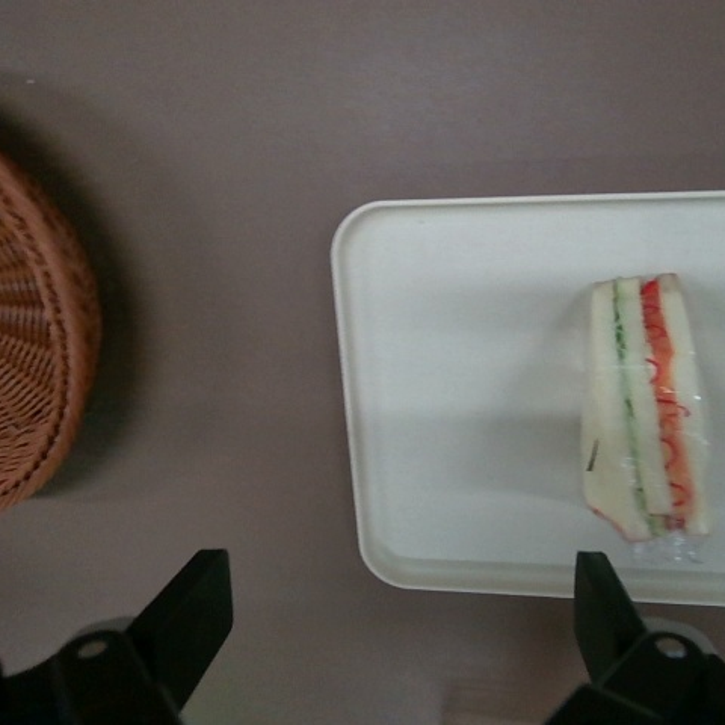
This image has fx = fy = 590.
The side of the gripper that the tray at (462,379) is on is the right.
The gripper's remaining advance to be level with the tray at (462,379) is 21cm.
